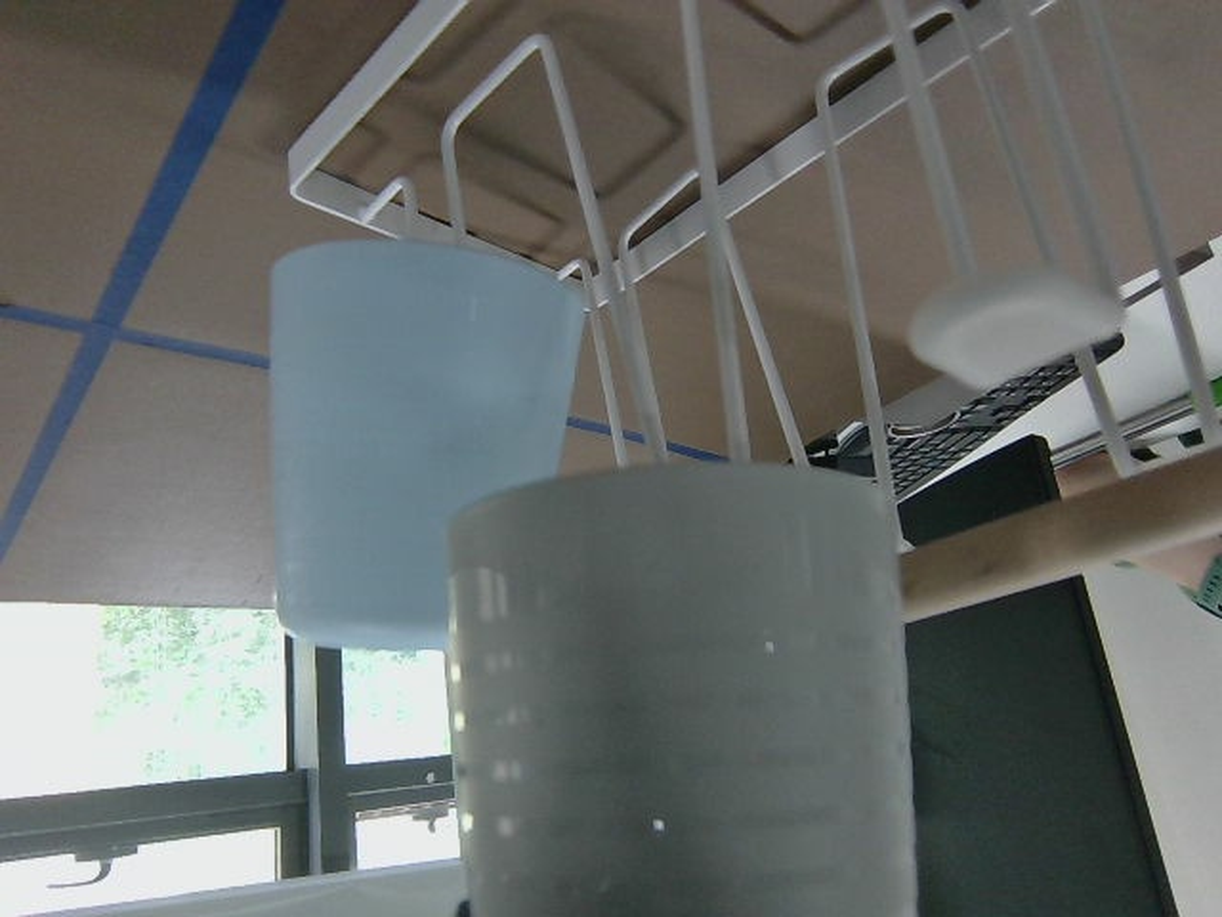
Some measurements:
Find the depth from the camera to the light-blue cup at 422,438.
18.1 centimetres
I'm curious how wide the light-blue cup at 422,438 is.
6.4 centimetres
